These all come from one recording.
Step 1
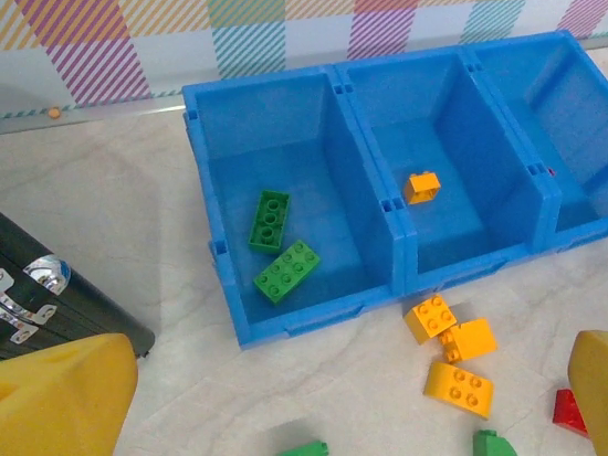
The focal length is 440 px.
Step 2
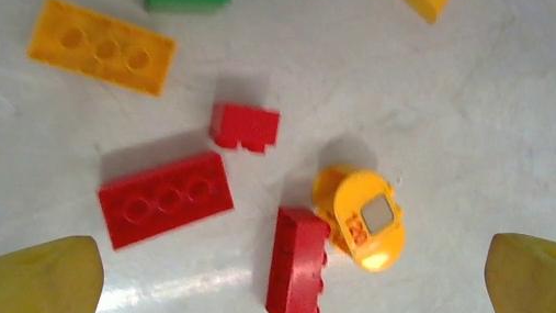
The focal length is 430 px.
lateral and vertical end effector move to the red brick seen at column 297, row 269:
0.4 cm right and 12.0 cm down
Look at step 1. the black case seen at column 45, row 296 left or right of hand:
left
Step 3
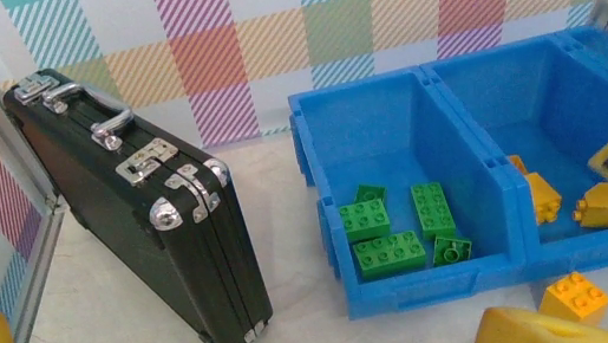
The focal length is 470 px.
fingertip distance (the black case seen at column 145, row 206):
22.0 cm
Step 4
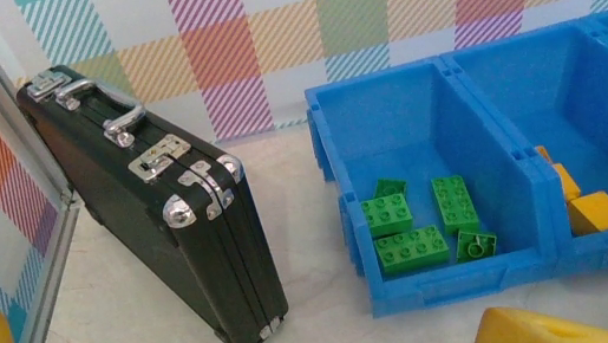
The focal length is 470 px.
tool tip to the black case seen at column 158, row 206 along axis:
19.0 cm
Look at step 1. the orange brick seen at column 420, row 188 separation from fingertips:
40.1 cm
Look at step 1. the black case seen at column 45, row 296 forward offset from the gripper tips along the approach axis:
10.4 cm
